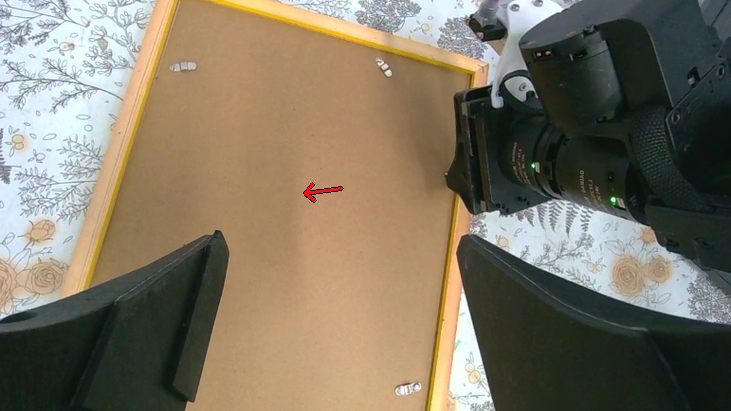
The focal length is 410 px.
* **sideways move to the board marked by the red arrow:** left: 39 millimetres
